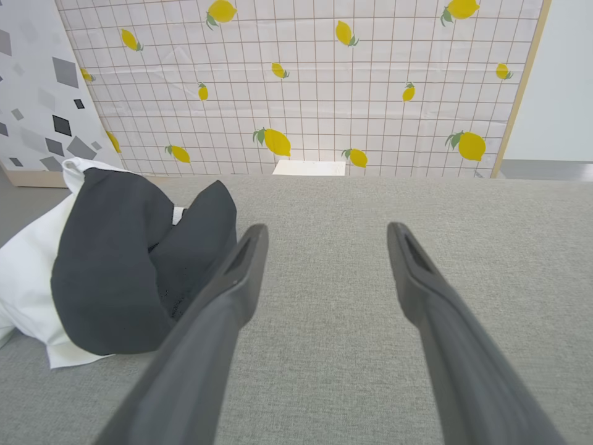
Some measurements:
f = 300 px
Which of the point at (9, 424) and the point at (230, 54) is the camera farther from?
The point at (230, 54).

Camera distance of the point at (280, 182) (centimetres)?
44.2 cm.

If I'm looking through this camera, how far away is the point at (1, 76) (centimetres)?
91.5 cm.

With the point at (133, 321) as zero, what's the depth of the point at (288, 104) (centimetres)?
63.4 cm.

